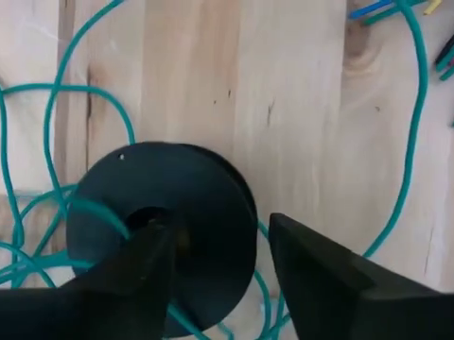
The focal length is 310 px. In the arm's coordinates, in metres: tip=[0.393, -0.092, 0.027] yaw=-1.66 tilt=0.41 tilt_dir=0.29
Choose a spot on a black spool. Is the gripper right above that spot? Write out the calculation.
Black spool: pixel (203, 202)
Going straight down, the gripper lands at: (225, 223)
Gap right in the picture ≈ -0.007 m
Gap up in the picture ≈ 0.007 m
Picture right, in the arm's axes = (cos(yaw), sin(yaw)) = (cos(-1.66), sin(-1.66)) = (-0.089, -0.996)
Picture up, in the arm's axes = (-sin(yaw), cos(yaw)) = (0.996, -0.089)
Move = gap right · picture right + gap up · picture up = -0.007 · (-0.089, -0.996) + 0.007 · (0.996, -0.089) = (0.008, 0.006) m
Goal = tip + move = (0.393, -0.092) + (0.008, 0.006) = (0.401, -0.086) m
Length of the move = √(0.008² + 0.006²) = 0.010 m
Lined up (within 0.02 m)? 0.010 < 0.02, so yes
